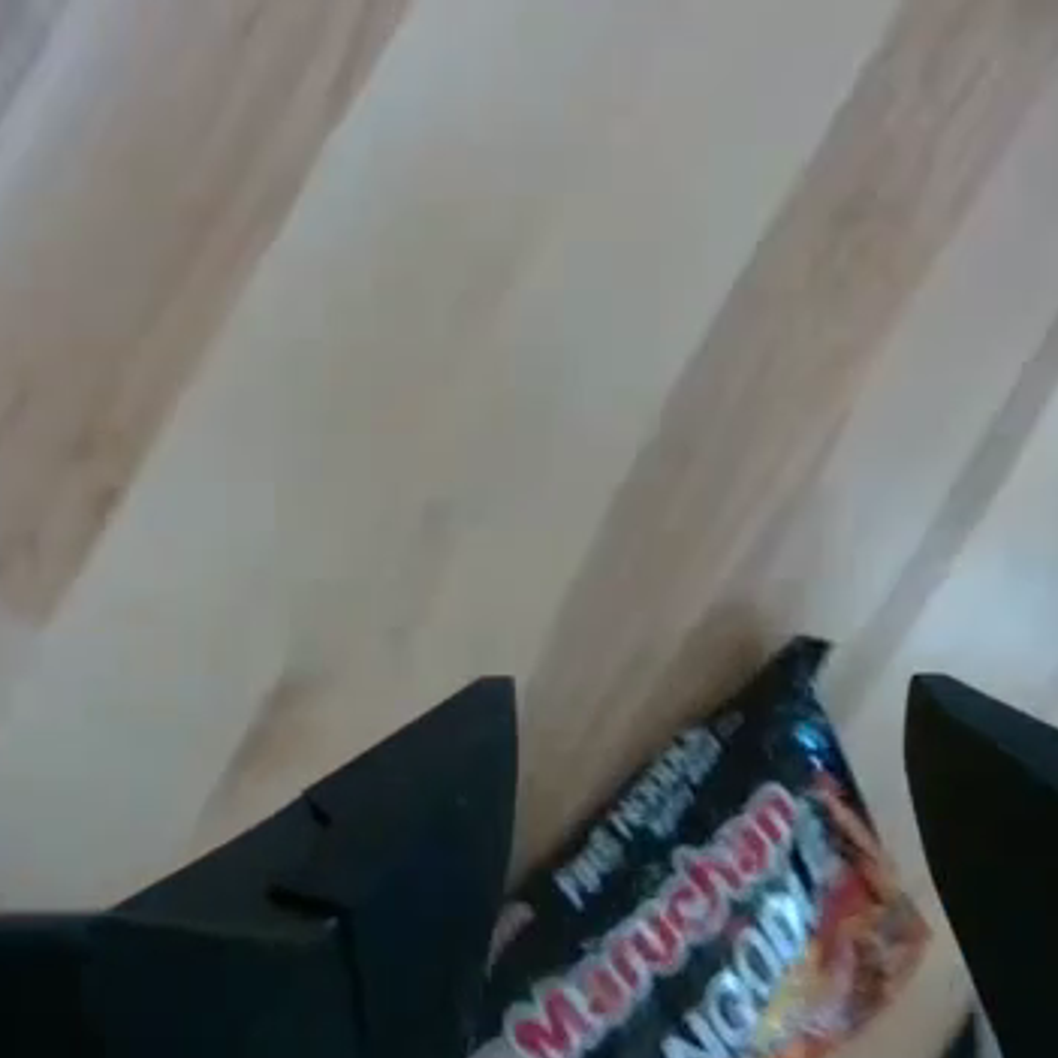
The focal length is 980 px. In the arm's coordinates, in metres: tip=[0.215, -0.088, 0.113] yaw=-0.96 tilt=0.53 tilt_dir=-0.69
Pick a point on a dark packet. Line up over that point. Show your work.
Dark packet: pixel (709, 944)
Spot straight below the gripper: (408, 544)
Error right in the image: about 0.053 m
Error up in the image: about -0.091 m
Image right, in the arm's axes = (cos(yaw), sin(yaw)) = (cos(-0.96), sin(-0.96)) = (0.574, -0.819)
Image up, in the arm's axes = (-sin(yaw), cos(yaw)) = (0.819, 0.574)
Move = error right * image right + error up * image up = 0.053 * (0.574, -0.819) + (-0.091) * (0.819, 0.574) = (-0.044, -0.096) m
Target = tip + move = (0.215, -0.088) + (-0.044, -0.096) = (0.171, -0.184) m
Distance to move = sqrt((-0.044)^2 + (-0.096)^2) = 0.106 m
Already lined up (within 0.02 m)? 0.106 >= 0.02, so no
